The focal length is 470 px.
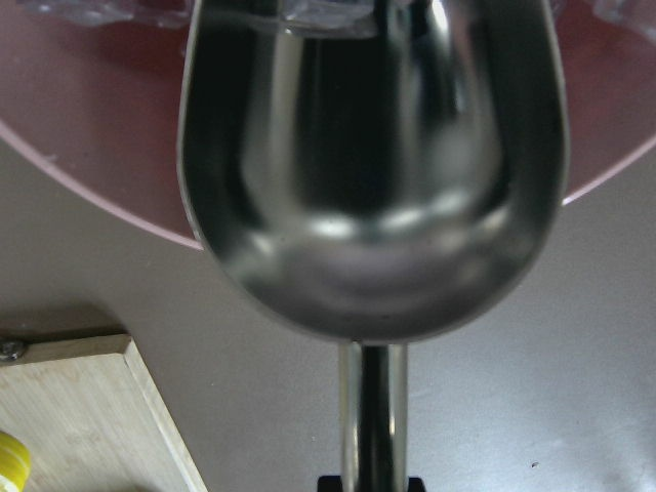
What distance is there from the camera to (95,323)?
27.3 centimetres

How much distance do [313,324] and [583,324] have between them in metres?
0.24

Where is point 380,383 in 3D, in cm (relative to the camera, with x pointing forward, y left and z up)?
(11.5, -1.2, -3.4)

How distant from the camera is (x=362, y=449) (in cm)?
11.2

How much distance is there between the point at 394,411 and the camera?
0.12 meters

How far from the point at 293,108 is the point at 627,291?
259 millimetres

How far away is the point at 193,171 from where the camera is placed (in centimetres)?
13.2

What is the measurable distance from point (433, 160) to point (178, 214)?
8.1cm

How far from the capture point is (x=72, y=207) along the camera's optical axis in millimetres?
230

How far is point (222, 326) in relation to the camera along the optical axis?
281mm

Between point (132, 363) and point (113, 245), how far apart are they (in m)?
0.07

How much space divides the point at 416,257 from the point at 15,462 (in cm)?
30.7

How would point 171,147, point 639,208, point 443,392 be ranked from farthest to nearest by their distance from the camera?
point 443,392
point 639,208
point 171,147

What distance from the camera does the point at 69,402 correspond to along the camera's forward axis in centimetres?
28.3

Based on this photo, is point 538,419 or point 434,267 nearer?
point 434,267

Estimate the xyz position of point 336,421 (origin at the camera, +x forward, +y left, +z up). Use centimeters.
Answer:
(34.2, -0.5, -12.8)

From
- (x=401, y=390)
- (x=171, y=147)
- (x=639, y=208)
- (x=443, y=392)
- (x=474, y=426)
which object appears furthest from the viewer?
(x=474, y=426)

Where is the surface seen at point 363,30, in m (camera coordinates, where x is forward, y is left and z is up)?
(0.133, -0.010, 0.060)

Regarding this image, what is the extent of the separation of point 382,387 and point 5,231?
215 millimetres

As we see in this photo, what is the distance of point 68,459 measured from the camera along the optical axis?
0.32m

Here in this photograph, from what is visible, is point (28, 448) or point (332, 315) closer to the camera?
point (332, 315)

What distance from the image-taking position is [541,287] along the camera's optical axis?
284 millimetres
